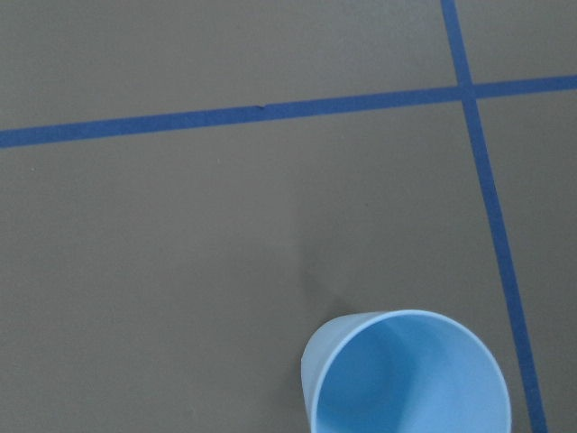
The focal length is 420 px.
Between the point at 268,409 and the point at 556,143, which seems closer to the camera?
the point at 268,409

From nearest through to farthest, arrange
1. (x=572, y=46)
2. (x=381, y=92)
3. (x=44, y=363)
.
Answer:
(x=44, y=363)
(x=381, y=92)
(x=572, y=46)

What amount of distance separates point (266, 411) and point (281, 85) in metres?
0.189

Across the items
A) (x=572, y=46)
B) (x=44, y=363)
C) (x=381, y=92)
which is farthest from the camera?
(x=572, y=46)

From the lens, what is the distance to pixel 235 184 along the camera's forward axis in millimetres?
244

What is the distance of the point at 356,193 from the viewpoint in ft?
0.830

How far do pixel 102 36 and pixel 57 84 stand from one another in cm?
3.8

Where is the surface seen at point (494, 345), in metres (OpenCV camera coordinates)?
(0.125, 0.077, 0.253)

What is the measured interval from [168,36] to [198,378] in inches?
7.80

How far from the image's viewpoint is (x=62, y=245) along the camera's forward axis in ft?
0.745

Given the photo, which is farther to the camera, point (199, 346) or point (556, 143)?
point (556, 143)

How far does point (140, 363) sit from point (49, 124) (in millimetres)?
142

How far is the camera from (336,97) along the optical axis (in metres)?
0.259

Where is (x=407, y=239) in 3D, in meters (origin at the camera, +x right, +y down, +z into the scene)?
(0.072, 0.013, 0.254)

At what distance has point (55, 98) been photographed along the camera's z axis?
236 millimetres

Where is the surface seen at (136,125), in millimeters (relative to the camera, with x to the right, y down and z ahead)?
(-87, -53, 240)

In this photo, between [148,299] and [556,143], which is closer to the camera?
[148,299]

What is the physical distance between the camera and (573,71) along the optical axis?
11.21 inches

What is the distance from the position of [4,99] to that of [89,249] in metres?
0.097

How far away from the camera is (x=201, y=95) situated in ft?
0.812

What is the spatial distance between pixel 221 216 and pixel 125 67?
0.341ft

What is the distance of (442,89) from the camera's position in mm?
270

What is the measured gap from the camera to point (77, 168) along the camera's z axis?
0.765ft
